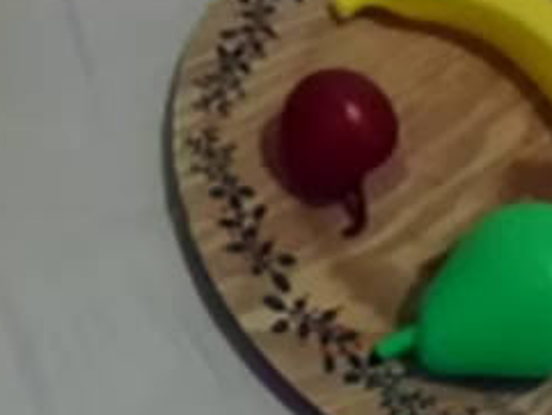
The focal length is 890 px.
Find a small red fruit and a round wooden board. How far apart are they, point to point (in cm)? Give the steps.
Small red fruit: at (337, 124), depth ~ 35.2 cm
Round wooden board: at (450, 124), depth ~ 40.8 cm
Gap across the image ~ 6.5 cm
Depth gap = 40.8 - 35.2 = 5.6 cm
Distance = sqrt(gap across the image**2 + depth gap**2) = sqrt(6.5**2 + 5.6**2) = 8.6 cm
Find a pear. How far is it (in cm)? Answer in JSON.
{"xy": [518, 292], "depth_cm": 31.6}
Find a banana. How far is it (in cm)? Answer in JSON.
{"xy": [518, 26], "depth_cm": 39.7}
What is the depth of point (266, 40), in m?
0.41
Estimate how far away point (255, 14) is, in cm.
41.4
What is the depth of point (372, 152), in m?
0.36
